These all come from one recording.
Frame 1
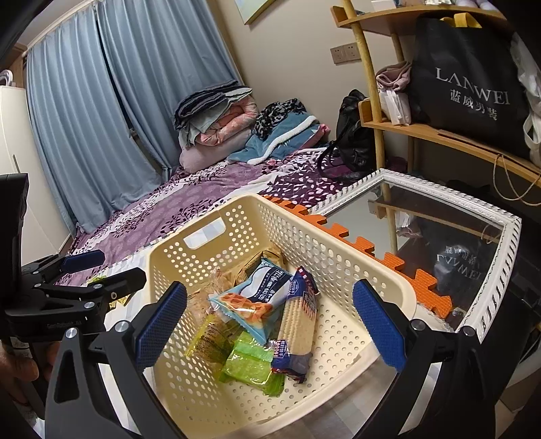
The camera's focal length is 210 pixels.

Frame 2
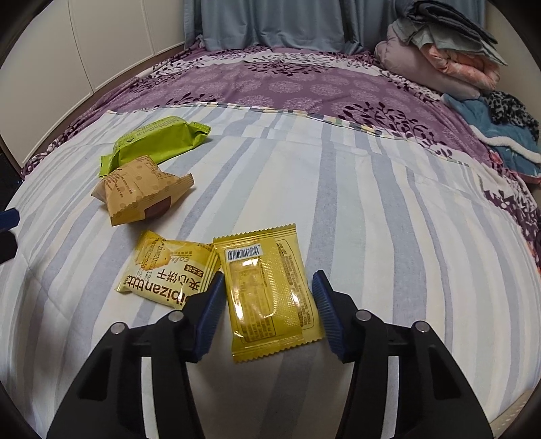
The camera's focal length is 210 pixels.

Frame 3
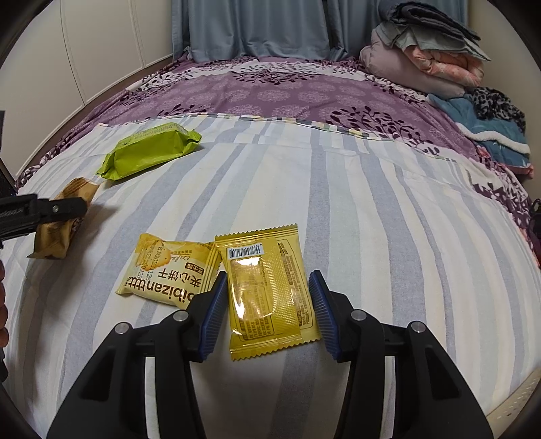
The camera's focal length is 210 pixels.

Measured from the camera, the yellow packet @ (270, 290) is 10.8 centimetres away.
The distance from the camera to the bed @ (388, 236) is 15.0 centimetres.
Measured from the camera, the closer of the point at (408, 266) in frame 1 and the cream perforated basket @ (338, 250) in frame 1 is the cream perforated basket @ (338, 250) in frame 1.
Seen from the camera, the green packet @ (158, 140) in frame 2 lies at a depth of 20.4 centimetres.
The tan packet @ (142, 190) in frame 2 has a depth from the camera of 13.2 centimetres.
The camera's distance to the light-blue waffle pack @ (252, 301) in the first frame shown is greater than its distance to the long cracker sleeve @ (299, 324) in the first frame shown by 3.9 centimetres.
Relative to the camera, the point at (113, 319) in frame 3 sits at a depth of 10.2 centimetres.
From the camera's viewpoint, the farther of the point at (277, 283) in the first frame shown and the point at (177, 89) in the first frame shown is the point at (177, 89) in the first frame shown.
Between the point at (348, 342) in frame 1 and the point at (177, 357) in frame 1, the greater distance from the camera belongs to the point at (348, 342) in frame 1.
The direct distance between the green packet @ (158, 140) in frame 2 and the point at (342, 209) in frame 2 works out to 21.1 centimetres.
